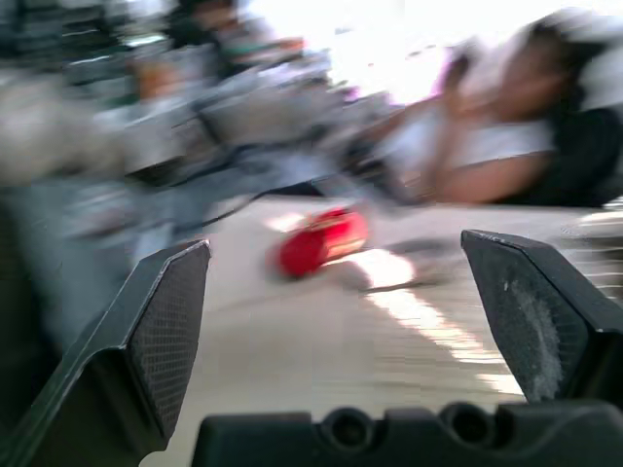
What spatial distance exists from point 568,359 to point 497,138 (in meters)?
1.006

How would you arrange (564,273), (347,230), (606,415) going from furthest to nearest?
1. (347,230)
2. (564,273)
3. (606,415)

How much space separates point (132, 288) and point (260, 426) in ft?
0.122

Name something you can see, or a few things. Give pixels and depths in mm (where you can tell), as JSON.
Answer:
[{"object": "red shoe", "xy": [321, 242], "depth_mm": 536}, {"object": "person", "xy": [505, 126]}]

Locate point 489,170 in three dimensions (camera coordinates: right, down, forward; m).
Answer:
(0.443, -0.157, 0.916)

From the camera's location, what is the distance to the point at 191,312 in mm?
85

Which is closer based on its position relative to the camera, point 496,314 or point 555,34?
point 496,314

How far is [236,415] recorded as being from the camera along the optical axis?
0.047m

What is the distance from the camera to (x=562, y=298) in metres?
0.063

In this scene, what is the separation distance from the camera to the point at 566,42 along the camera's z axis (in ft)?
2.809

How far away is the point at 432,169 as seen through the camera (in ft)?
3.104

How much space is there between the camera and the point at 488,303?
8.9 cm

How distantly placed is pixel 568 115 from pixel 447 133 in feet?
0.946

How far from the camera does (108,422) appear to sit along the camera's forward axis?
0.059 metres

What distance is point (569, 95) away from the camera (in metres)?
0.886

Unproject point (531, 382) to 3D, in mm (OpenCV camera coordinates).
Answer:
(43, 28, 71)

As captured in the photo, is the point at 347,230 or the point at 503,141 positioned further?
the point at 503,141
